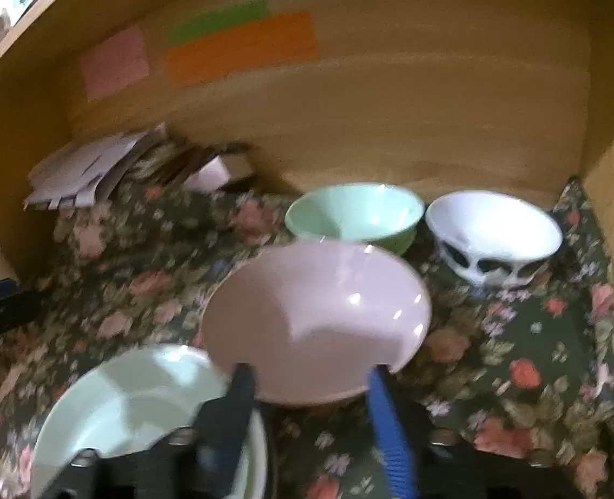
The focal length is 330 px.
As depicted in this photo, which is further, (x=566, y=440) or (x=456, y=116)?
(x=456, y=116)

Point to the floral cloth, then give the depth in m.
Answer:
(509, 395), 0.191 m

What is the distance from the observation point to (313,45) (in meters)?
0.332

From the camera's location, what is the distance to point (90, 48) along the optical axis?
0.377 m

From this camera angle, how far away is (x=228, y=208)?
388mm

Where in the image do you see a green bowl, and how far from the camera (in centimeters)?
(352,214), 40.8 centimeters

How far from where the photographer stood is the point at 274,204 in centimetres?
40.0

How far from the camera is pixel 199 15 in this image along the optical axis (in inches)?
13.04

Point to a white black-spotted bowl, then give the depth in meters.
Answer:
(495, 238), 0.340 meters

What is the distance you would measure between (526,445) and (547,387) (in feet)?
0.184

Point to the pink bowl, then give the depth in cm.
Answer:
(319, 314), 27.8 cm

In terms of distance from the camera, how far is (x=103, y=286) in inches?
15.31

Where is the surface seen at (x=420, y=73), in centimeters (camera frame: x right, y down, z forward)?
(12.2, -19.7, 31.8)

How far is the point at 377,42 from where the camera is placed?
12.23 inches

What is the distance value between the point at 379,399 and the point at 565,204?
1.238 feet

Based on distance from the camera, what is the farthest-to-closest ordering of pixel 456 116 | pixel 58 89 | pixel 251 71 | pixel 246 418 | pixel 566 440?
pixel 58 89, pixel 251 71, pixel 456 116, pixel 566 440, pixel 246 418

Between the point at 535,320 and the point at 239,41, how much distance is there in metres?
0.435

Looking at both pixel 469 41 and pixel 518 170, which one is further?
pixel 518 170

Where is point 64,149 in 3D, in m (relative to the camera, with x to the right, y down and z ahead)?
(-0.437, -0.200, 0.474)

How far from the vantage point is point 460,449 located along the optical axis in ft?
0.211

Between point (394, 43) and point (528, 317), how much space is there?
30.6cm
